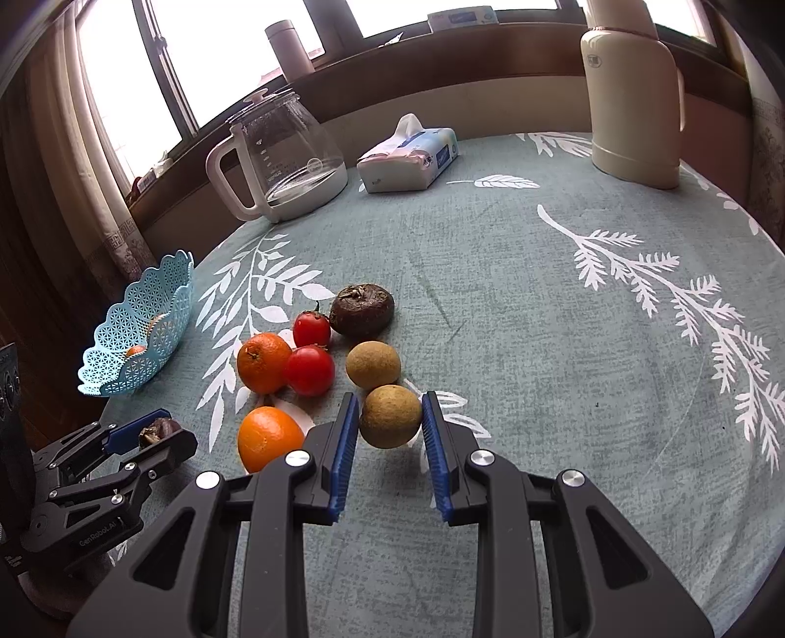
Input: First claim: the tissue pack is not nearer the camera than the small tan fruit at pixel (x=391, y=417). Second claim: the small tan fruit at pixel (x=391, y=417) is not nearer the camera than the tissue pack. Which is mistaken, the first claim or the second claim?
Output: the second claim
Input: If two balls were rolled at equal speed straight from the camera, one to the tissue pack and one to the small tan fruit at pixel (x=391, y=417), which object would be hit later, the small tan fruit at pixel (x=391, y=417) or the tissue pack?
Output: the tissue pack
